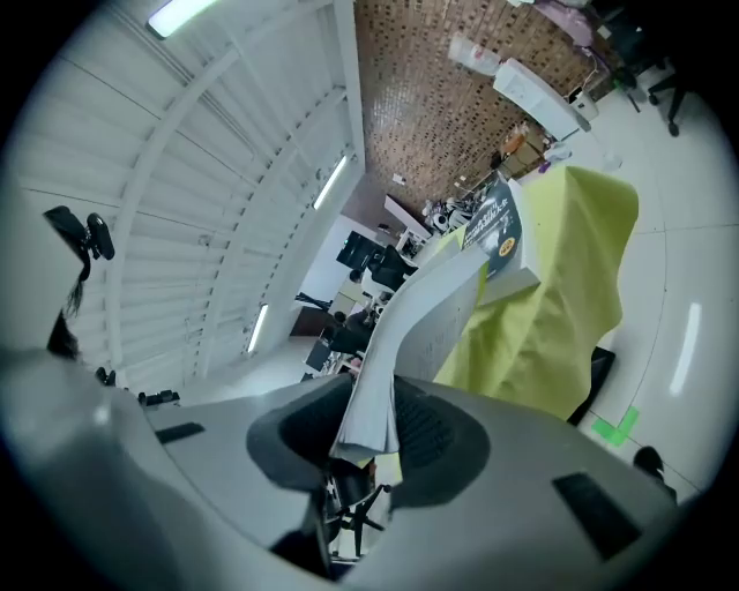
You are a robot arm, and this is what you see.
What's the camera depth reading for pixel (260, 176), in m?
1.91 m.
Is it the case that pixel (491, 173) is closer to the camera than pixel (408, 209)? Yes or no?
Yes.
Which one is more distant from the lens: pixel (292, 193) or pixel (269, 380)?
Pixel (269, 380).
Can you measure pixel (247, 216) to pixel (490, 350), in m?
2.86 m.
